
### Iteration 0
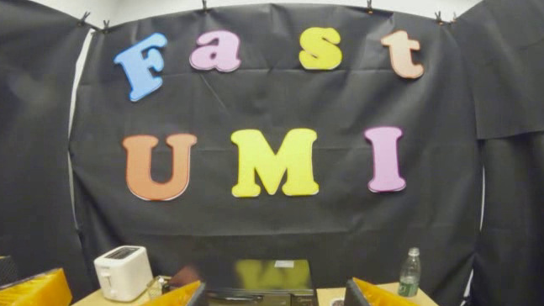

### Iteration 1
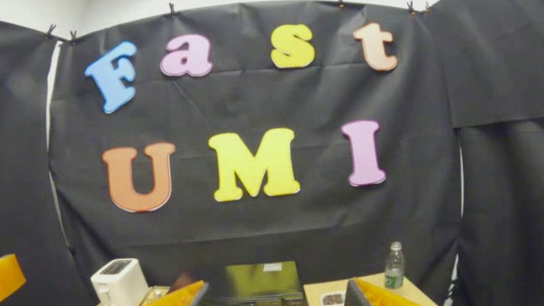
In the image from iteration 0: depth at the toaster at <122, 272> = 65.1cm
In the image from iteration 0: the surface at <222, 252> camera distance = 100.1cm
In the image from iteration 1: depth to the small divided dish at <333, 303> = 69.0cm
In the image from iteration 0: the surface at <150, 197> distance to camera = 102.4cm
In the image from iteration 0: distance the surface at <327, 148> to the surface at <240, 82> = 48.9cm
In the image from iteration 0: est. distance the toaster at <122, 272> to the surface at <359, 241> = 88.5cm
